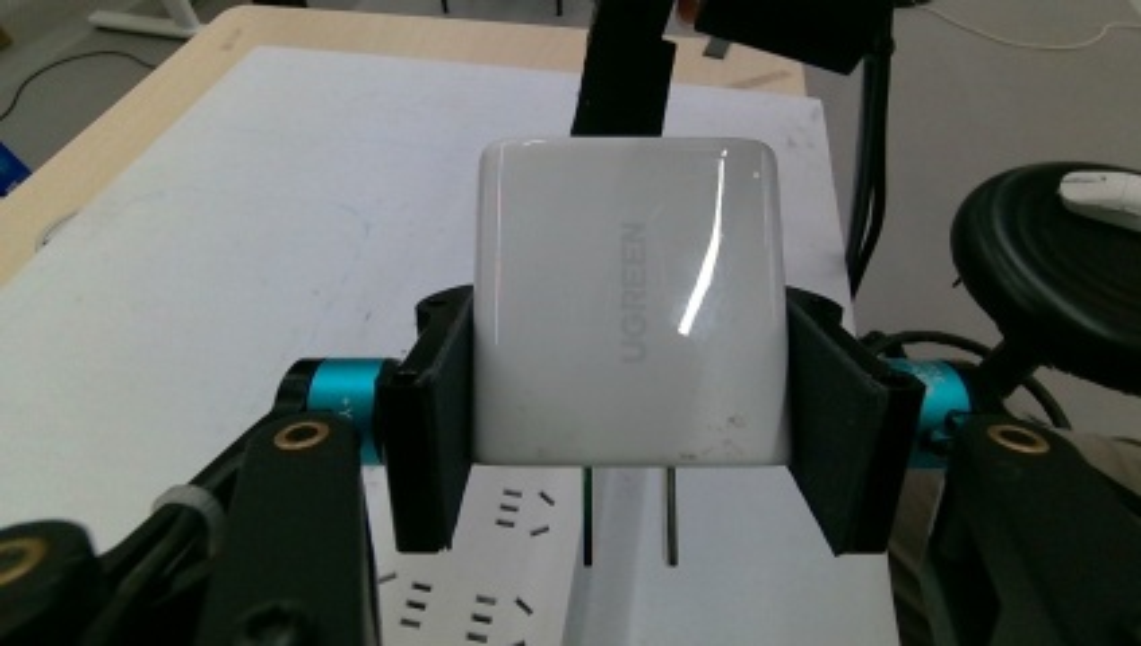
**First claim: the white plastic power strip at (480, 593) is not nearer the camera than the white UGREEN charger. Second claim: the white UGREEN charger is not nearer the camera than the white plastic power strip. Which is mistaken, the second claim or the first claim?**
The second claim.

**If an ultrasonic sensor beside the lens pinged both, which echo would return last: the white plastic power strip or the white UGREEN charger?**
The white plastic power strip.

